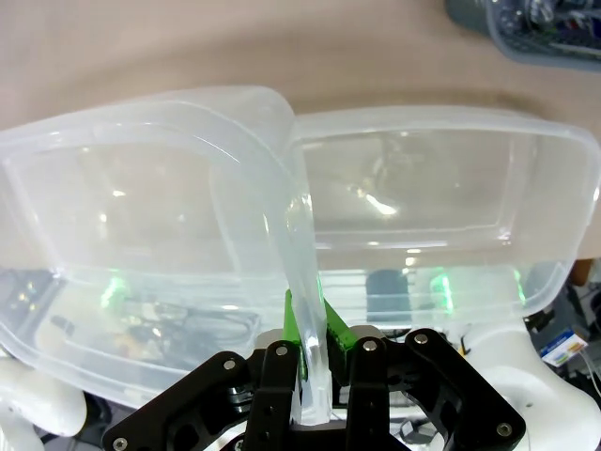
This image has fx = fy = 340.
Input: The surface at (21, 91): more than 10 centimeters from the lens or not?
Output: yes
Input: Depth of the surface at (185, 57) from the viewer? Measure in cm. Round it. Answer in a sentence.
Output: From the viewpoint of this photo, the surface at (185, 57) is 29 centimeters away.
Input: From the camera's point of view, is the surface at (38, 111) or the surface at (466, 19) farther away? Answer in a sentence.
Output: Of the two, the surface at (466, 19) and the surface at (38, 111), the farther is the surface at (38, 111).
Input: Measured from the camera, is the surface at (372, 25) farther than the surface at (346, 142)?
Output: no
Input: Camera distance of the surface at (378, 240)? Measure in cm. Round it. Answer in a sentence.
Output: The camera is separated from the surface at (378, 240) by 39 centimeters.
